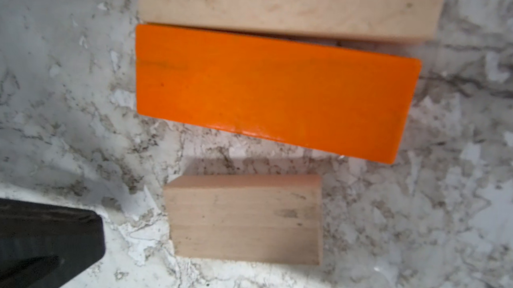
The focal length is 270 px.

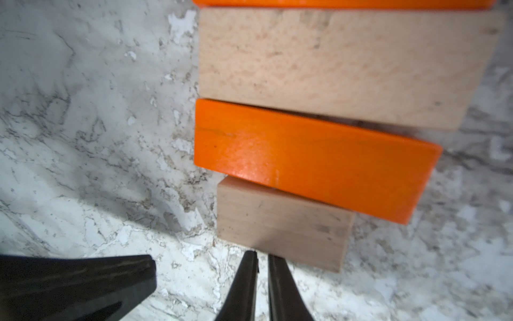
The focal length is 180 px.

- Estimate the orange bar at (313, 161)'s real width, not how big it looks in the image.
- 1.1 inches.
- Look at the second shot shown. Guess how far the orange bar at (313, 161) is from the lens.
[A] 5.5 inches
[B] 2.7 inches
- B
